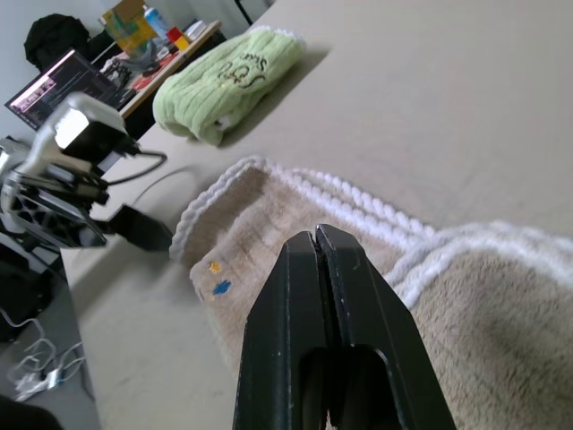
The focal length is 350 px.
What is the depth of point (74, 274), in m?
0.39
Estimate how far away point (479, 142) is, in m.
0.18
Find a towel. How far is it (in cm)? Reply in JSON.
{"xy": [206, 98], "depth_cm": 35.7}
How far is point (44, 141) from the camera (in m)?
0.27
